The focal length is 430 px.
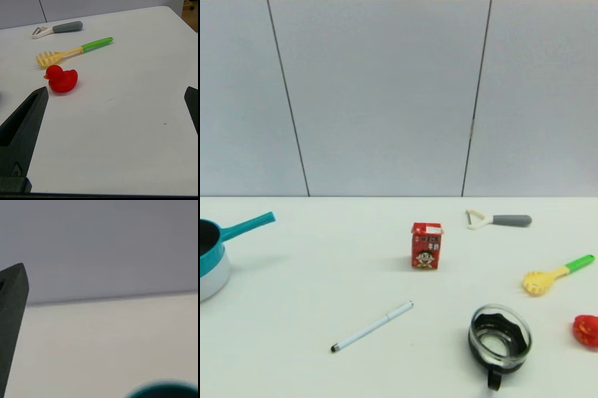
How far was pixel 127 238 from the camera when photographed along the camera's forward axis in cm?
59.0

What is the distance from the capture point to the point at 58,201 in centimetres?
56.0

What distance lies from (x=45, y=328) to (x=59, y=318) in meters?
0.027

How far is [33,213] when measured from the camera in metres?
0.579

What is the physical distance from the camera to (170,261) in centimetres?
61.1

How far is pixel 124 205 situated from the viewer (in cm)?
55.0

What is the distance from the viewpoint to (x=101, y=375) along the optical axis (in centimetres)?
56.7

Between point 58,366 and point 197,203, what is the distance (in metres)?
0.287

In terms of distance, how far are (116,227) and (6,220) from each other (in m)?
0.151

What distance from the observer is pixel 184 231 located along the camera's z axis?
0.569m

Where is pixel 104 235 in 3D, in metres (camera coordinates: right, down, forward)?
(0.010, -0.088, 0.591)

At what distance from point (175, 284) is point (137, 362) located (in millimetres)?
145

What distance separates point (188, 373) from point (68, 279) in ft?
0.772

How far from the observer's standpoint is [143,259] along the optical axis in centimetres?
61.5

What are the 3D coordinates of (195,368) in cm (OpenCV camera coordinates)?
(12.5, 8.9, 53.9)

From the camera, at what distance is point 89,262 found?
2.078ft

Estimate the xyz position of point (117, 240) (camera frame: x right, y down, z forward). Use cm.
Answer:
(2.8, -8.2, 59.6)

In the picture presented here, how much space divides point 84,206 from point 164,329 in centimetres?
20.2
